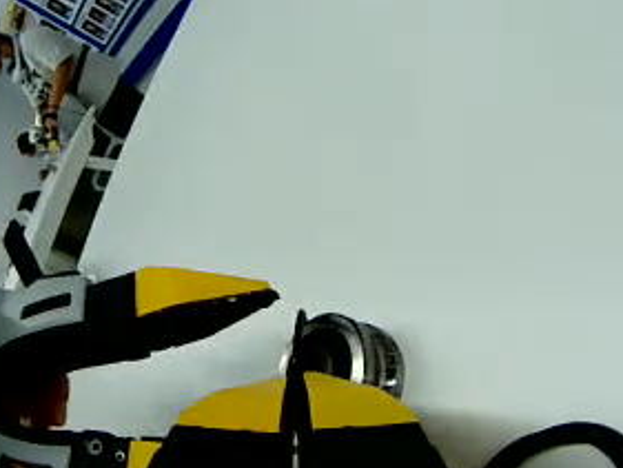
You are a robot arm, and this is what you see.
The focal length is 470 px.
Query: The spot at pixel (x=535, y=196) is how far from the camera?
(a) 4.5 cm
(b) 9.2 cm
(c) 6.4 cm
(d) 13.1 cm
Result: (d)
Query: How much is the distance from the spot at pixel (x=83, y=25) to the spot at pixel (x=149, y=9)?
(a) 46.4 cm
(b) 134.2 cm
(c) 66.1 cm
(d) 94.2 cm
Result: (c)
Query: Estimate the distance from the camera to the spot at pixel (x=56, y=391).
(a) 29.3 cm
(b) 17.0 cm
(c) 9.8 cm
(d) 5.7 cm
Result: (b)
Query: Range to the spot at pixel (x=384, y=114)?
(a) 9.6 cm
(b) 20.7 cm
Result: (b)
